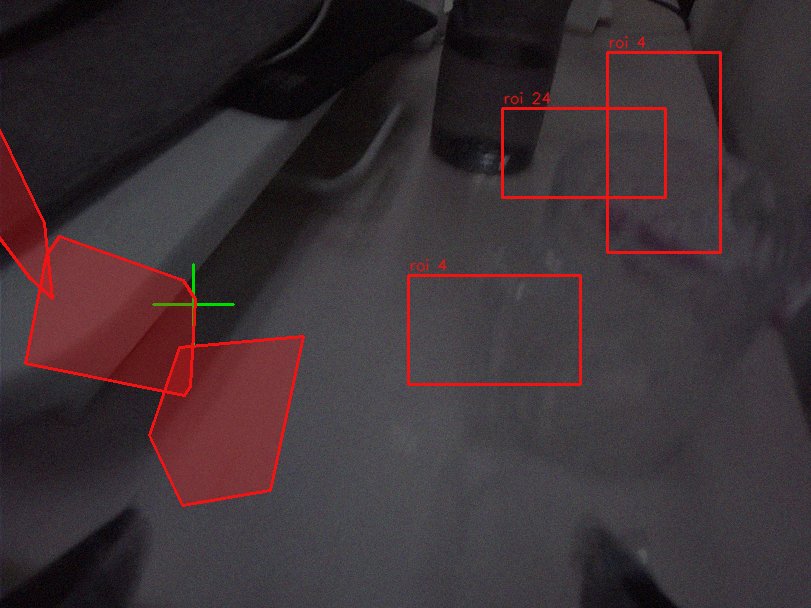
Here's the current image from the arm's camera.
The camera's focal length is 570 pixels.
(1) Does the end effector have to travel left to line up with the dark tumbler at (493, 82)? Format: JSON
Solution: {"answer": false}
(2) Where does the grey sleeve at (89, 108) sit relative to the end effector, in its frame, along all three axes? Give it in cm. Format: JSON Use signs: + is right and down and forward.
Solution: {"right_cm": -12.9, "down_cm": -3.4, "forward_cm": 18.5}
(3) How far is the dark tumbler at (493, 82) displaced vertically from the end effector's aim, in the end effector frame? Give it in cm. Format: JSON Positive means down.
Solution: {"down_cm": -2.8}
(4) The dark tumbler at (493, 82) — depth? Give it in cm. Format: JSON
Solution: {"answer_cm": 35.0}
